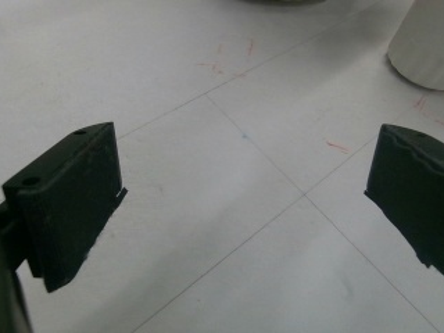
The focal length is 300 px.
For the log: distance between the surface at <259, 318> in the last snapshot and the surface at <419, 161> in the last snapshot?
9.6cm.
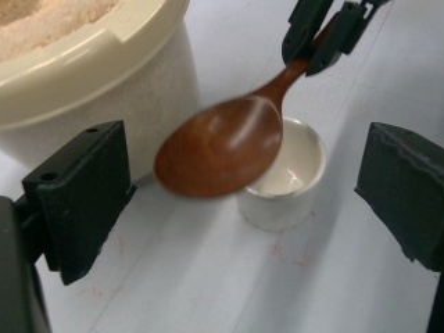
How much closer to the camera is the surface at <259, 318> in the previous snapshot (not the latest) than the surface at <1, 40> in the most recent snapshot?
5.5cm.
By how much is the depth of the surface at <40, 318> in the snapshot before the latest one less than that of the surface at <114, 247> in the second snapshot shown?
12.6cm.
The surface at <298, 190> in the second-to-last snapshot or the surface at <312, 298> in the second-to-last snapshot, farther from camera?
The surface at <298, 190> in the second-to-last snapshot.
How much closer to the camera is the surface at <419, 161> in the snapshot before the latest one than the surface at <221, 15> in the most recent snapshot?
31.3cm.
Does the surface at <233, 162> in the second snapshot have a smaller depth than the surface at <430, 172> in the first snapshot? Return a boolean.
False
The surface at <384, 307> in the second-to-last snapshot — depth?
13.8cm.
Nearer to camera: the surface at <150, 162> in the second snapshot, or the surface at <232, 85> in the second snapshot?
The surface at <150, 162> in the second snapshot.
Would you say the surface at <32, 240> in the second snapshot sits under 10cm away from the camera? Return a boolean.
True
